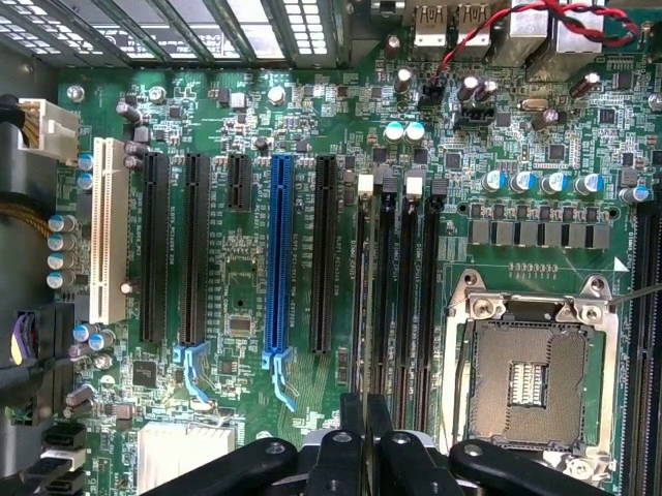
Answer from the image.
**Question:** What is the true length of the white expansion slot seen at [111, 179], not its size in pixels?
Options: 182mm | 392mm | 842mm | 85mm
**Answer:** 85mm

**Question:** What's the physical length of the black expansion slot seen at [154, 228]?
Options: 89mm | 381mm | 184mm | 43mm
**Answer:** 89mm

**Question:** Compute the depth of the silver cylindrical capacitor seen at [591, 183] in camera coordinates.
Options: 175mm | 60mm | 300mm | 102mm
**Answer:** 175mm

